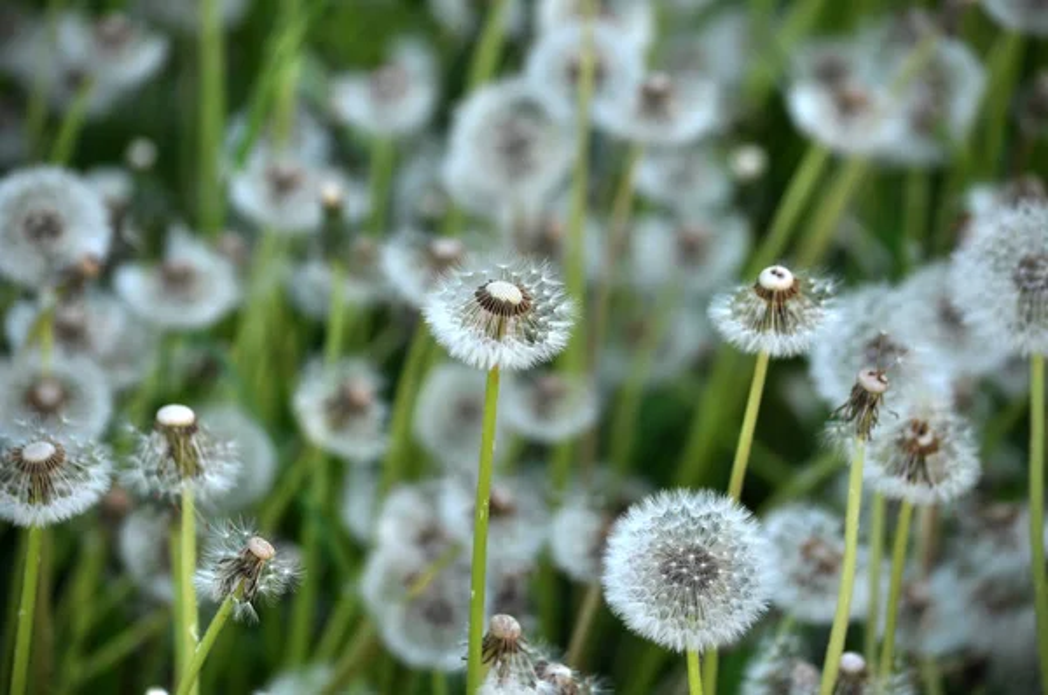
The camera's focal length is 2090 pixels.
Does the gap between the lens and the tall dandelion stalk at <493, 344> exceed 300 mm? -> yes
What's the as-the-crow-flies distance from point <708, 278> to the tall dandelion stalk at <493, 344>? Measure in millimetres. Digits only. -> 383
How far does the dandelion stem at <895, 585> lie from the point of view of this shot? Measure in millimetres. Digits only. -> 636
I need to know which is nearer the camera, point <708, 278> or the dandelion seed at <687, 570>. -> dandelion seed at <687, 570>
Compare the depth of point <675, 517> and point <556, 390>; which is closer to the camera? -> point <675, 517>
Depth reading at point <816, 585>? Measure in millimetres. Digits only. -> 681
How far is it from the dandelion seed at <687, 570> over to the dandelion stem at <895, 585>? Measure in millimetres. Digits only. -> 88
